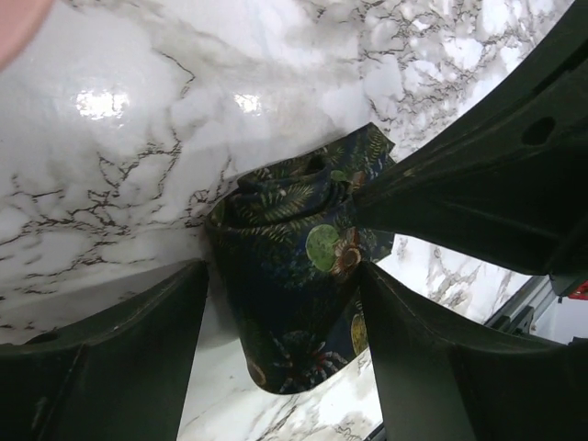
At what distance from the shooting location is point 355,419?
0.851 feet

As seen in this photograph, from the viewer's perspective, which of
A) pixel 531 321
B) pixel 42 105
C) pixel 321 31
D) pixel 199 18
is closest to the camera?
pixel 42 105

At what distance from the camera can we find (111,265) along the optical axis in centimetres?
12.9

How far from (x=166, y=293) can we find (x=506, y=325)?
506mm

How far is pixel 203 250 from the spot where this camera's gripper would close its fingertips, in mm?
35

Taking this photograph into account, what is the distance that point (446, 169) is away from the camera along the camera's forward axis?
126 millimetres

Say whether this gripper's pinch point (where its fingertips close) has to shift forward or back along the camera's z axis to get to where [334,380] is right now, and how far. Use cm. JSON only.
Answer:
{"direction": "forward", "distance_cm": 8.6}

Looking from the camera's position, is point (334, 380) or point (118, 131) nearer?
point (118, 131)

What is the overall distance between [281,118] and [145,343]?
121mm

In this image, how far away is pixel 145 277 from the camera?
0.138 m

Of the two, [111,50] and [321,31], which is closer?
[111,50]

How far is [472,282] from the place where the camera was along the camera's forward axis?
0.385 m

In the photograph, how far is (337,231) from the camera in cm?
13.4

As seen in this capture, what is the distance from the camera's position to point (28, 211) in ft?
0.360

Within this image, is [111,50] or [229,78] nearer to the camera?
[111,50]

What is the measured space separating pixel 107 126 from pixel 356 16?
0.497ft

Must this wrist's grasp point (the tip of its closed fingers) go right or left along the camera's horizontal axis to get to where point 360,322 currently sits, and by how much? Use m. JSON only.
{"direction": "right", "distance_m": 0.032}

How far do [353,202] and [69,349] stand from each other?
0.357 ft

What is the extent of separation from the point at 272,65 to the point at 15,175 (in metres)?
0.111

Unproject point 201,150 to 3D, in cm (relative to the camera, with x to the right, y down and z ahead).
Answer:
(-3.9, -3.1, 14.7)

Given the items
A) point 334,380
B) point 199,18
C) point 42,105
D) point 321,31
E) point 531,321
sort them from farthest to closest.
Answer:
1. point 531,321
2. point 334,380
3. point 321,31
4. point 199,18
5. point 42,105

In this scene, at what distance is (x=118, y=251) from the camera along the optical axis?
130mm

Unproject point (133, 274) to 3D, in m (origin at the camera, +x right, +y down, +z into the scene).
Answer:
(-0.061, 0.019, 0.135)

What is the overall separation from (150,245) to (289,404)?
130 millimetres

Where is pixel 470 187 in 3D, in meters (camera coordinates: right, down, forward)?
(0.062, -0.013, 0.128)

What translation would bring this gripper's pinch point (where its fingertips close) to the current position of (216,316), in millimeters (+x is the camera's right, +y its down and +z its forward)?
(-30, 23, 15)

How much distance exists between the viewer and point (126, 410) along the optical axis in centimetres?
8.0
